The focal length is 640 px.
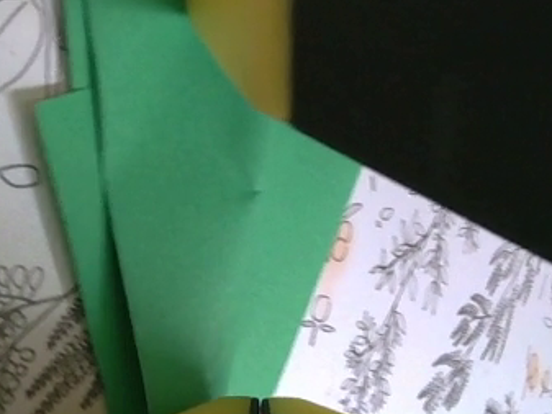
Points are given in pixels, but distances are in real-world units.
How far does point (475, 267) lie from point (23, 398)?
145 mm

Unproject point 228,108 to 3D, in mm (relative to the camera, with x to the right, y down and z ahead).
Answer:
(-8, -16, 103)

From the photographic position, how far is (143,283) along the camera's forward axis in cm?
9.3

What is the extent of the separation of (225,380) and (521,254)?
14.8 centimetres

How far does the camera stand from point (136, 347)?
9.3cm

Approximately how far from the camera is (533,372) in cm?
24.5

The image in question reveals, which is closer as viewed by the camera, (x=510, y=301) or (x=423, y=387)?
(x=423, y=387)

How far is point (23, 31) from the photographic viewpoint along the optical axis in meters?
0.076

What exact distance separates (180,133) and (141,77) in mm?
11

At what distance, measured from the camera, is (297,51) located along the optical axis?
0.211ft

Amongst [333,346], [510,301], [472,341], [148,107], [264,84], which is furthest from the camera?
[510,301]

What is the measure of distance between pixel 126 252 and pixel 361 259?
0.066 metres

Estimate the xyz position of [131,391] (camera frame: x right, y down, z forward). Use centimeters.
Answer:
(-2.1, 2.7, 9.3)

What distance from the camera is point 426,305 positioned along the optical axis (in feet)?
0.553

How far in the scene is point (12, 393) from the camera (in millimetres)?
79

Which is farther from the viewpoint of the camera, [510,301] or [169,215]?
[510,301]

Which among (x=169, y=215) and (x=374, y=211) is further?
(x=374, y=211)

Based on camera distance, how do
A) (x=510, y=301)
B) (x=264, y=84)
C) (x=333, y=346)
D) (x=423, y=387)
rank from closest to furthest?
1. (x=264, y=84)
2. (x=333, y=346)
3. (x=423, y=387)
4. (x=510, y=301)

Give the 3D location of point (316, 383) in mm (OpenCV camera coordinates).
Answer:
(8, 36, 132)

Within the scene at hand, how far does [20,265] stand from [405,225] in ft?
0.330

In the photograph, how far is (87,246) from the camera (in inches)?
3.35

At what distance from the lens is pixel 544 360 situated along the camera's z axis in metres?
0.255
